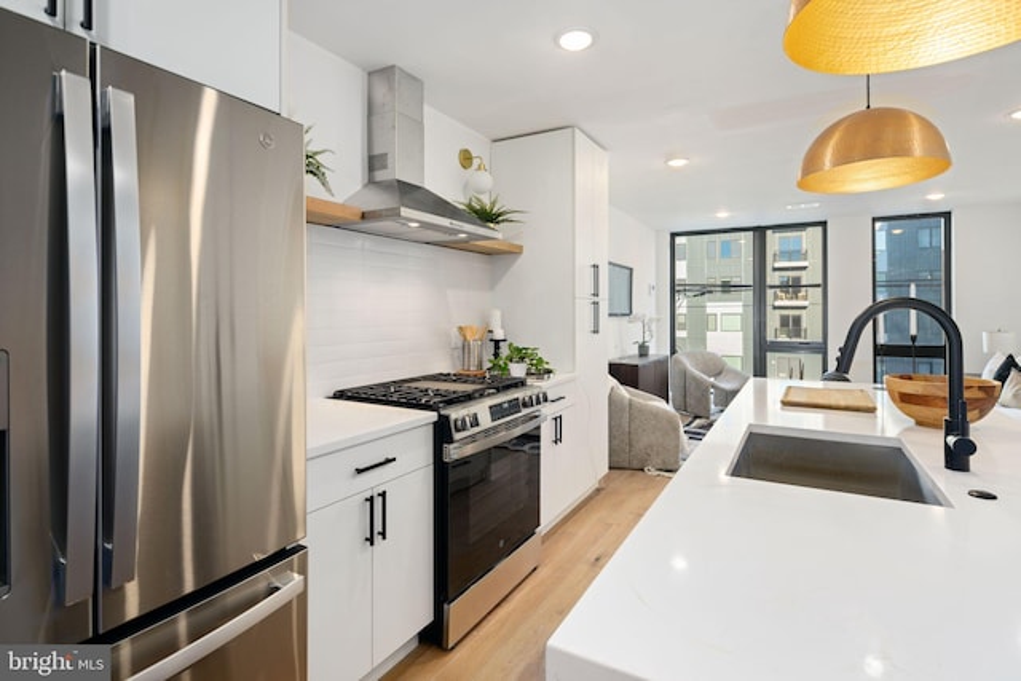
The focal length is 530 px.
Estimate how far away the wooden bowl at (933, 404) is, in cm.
155.3
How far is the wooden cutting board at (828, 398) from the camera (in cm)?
201.8
